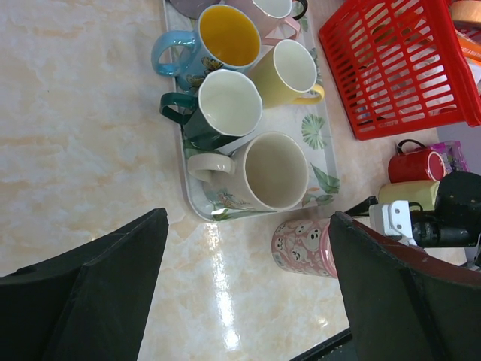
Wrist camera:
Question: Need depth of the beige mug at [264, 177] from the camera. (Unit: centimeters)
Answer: 41.8 centimeters

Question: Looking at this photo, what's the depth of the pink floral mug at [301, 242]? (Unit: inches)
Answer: 16.5 inches

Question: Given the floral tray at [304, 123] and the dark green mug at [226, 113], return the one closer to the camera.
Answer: The dark green mug

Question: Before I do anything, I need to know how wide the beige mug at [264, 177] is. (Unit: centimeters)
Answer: 7.4 centimeters

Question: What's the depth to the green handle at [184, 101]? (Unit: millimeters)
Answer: 334 millimeters

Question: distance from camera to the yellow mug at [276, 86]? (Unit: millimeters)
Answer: 419 millimeters

